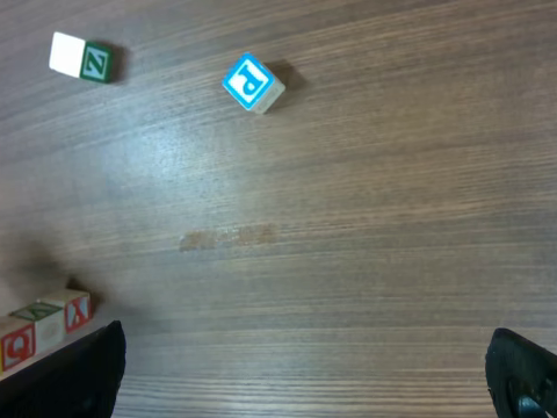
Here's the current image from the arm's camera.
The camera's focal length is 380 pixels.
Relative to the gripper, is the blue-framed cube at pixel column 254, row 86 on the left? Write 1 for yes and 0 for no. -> 1
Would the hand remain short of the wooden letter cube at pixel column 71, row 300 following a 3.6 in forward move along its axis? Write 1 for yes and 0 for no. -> 1
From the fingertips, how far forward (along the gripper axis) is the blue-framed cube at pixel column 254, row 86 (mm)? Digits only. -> 206
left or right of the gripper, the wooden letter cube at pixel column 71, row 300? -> left
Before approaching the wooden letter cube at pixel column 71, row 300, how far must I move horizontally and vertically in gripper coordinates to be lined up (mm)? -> 217 to the left, 148 down
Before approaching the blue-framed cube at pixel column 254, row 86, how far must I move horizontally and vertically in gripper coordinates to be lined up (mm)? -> 38 to the left, 39 up
